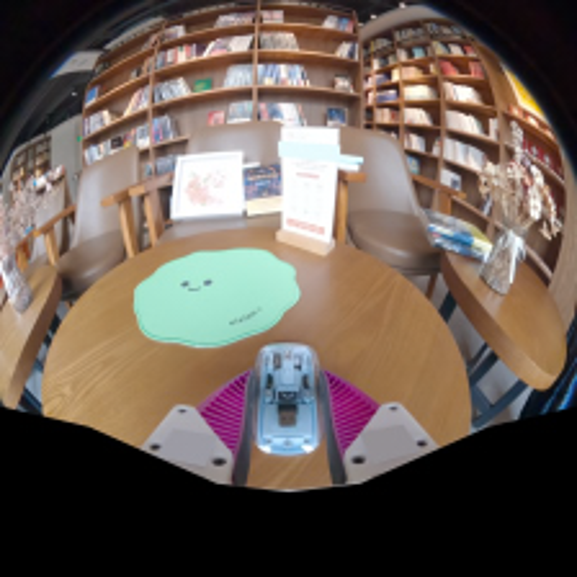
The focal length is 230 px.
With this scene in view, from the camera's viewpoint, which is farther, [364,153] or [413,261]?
[364,153]

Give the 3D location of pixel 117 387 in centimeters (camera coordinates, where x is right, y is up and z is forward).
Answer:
(-19.0, -11.1, 17.3)

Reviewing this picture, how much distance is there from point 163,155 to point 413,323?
2246mm

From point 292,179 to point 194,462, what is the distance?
399 mm

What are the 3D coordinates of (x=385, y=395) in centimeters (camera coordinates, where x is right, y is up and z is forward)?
(9.5, -10.6, 19.0)

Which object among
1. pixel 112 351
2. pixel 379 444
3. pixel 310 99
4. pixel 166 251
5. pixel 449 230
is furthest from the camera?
pixel 310 99

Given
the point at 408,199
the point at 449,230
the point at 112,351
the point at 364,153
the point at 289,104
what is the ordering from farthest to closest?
the point at 289,104 → the point at 408,199 → the point at 364,153 → the point at 449,230 → the point at 112,351

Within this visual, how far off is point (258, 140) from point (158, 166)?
1200 mm

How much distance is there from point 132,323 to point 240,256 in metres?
0.213

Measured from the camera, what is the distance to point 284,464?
0.140m

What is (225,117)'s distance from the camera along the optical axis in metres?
1.505

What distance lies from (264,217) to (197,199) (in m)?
0.297

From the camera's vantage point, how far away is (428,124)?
5.439 ft

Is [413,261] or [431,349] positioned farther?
[413,261]

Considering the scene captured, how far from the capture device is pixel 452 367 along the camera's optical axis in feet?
0.672

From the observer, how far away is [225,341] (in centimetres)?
24.1

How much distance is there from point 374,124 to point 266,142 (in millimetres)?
3208

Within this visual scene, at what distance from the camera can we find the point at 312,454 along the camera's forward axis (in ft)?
0.484

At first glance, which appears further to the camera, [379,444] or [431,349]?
[431,349]

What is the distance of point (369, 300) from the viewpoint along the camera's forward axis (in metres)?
0.302

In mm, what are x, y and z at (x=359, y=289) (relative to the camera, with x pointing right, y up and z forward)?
(103, -3, 319)

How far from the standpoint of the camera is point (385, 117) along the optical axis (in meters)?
2.475

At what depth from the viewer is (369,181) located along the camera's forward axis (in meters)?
0.946
